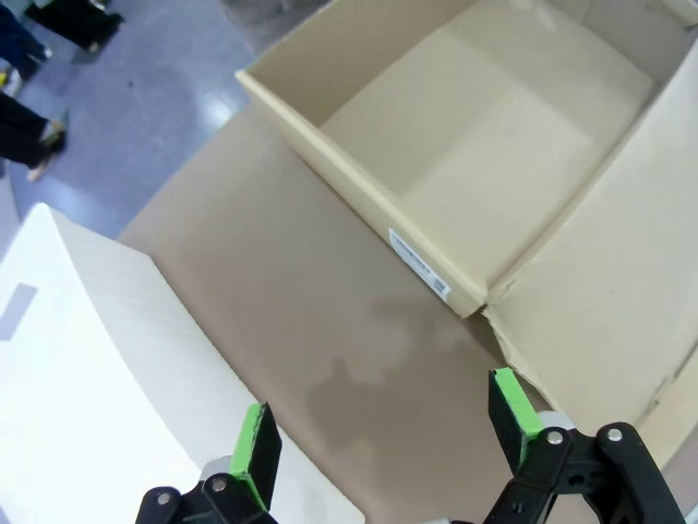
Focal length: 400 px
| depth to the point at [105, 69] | 180.7 cm |
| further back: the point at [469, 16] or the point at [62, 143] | The point at [62, 143] |
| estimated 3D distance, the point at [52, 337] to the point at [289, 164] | 27.9 cm |
